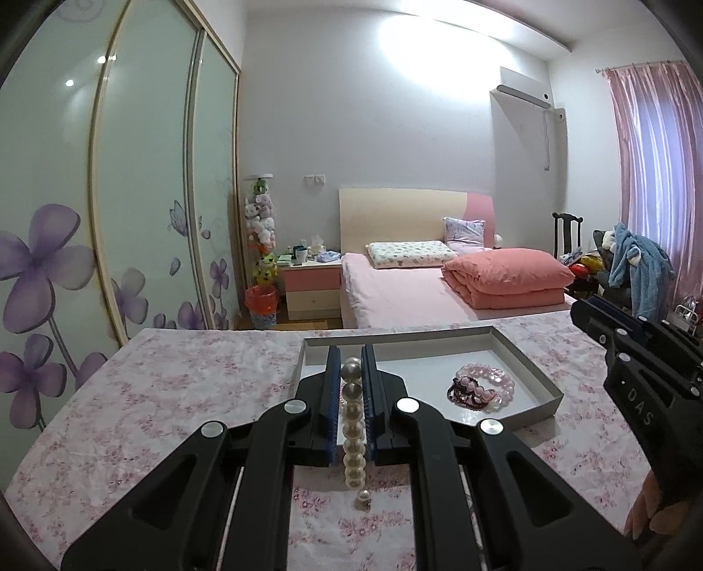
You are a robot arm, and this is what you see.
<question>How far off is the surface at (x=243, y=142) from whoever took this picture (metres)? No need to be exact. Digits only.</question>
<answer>2.02</answer>
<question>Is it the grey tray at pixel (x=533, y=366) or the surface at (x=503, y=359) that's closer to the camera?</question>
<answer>grey tray at pixel (x=533, y=366)</answer>
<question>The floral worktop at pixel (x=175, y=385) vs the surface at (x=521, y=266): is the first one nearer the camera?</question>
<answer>Yes.</answer>
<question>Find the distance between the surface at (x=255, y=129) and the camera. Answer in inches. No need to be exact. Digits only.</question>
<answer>79</answer>
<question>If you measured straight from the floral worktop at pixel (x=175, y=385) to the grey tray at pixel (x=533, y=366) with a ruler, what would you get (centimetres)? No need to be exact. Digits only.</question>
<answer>53</answer>
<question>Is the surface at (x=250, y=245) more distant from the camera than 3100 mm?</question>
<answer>No.</answer>
